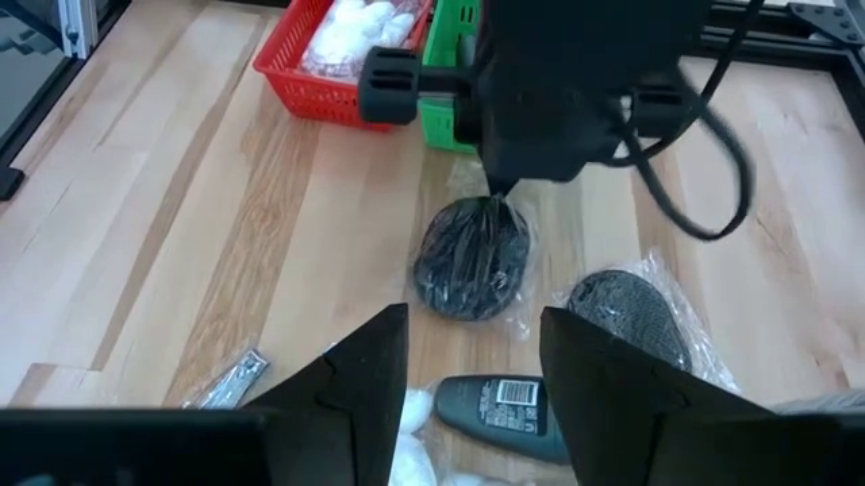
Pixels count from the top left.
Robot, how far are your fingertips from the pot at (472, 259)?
7.1 inches
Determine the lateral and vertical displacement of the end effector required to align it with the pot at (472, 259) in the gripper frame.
right 0.6 inches / down 2.2 inches
